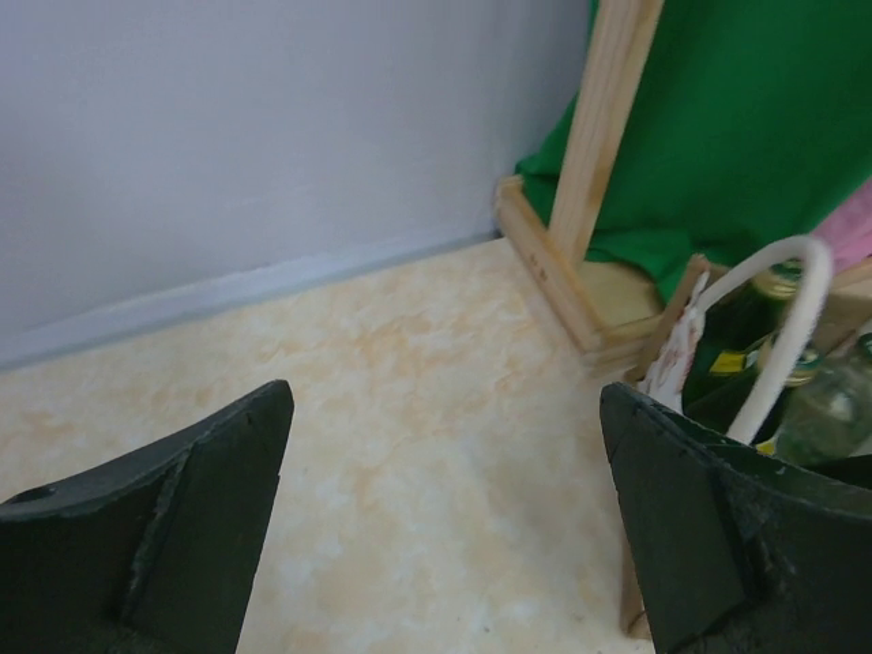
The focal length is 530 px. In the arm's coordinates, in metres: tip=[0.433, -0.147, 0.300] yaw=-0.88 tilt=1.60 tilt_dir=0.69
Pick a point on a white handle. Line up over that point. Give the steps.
White handle: at (807, 248)
Where the gripper would land: (445, 628)
Error right in the image ≈ 0.164 m
Error up in the image ≈ 0.104 m
Image right, in the arm's axes = (cos(yaw), sin(yaw)) = (cos(-0.88), sin(-0.88)) = (0.637, -0.771)
Image up, in the arm's axes = (-sin(yaw), cos(yaw)) = (0.771, 0.637)
Move = error right × image right + error up × image up = 0.164 × (0.637, -0.771) + 0.104 × (0.771, 0.637) = (0.185, -0.060) m
Goal = tip + move = (0.433, -0.147) + (0.185, -0.060) = (0.618, -0.207) m
Length of the move = √(0.185² + (-0.060)²) = 0.194 m
Lined up before the move (within 0.02 m)? 0.194 ≥ 0.02, so no
